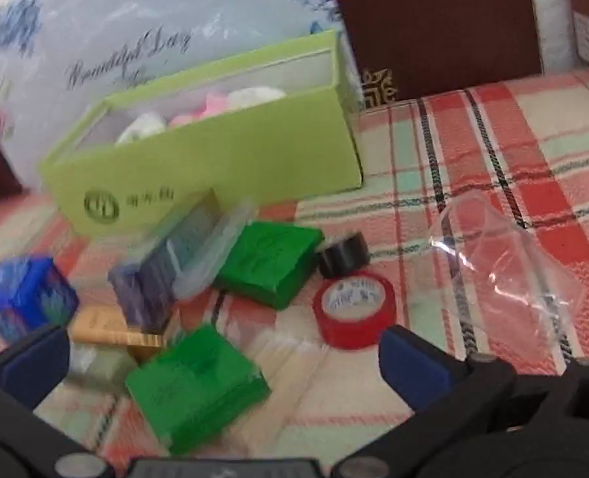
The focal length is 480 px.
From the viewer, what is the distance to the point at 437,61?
1.552ft

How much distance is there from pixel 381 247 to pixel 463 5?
0.939 ft

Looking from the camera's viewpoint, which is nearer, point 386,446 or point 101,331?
point 386,446

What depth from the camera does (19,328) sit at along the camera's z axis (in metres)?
0.319

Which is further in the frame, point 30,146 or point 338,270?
point 30,146

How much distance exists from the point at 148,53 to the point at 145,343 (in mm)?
358

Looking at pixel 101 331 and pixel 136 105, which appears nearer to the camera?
pixel 101 331

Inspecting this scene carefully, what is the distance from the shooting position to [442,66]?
475 millimetres

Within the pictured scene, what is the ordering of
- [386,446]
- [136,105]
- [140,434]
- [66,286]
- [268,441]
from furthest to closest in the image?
[136,105] > [66,286] > [140,434] > [268,441] > [386,446]

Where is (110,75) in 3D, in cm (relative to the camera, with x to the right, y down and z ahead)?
(-21.2, -19.1, 51.4)

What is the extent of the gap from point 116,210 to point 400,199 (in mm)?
247

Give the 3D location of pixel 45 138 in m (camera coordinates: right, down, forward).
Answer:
(-0.327, -0.133, 0.572)

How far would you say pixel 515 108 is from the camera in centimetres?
40.2

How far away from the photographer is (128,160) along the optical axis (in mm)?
383

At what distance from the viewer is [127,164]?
0.385m

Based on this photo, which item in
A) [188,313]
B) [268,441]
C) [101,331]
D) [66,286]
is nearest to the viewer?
[268,441]

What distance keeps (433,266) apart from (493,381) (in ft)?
0.726

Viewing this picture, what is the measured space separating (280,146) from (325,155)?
0.035m

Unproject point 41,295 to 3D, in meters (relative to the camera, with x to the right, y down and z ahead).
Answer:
(-0.184, 0.044, 0.321)

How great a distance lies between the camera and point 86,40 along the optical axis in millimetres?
489

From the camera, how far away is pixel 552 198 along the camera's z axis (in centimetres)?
30.7

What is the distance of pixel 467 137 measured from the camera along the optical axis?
15.40 inches

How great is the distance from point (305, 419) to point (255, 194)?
20.8 centimetres
